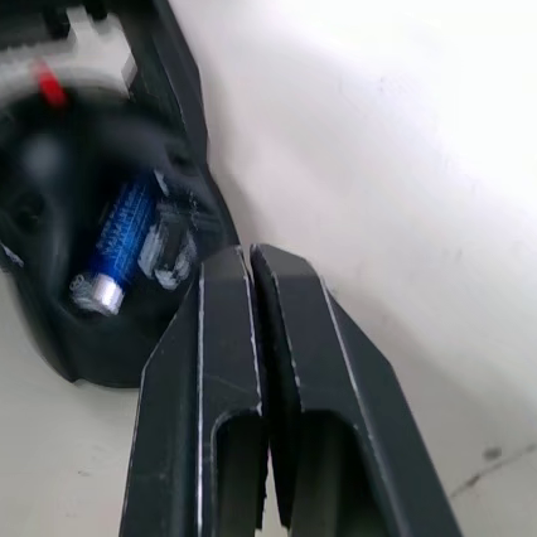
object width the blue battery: 1.1 centimeters
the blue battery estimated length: 3.8 centimeters
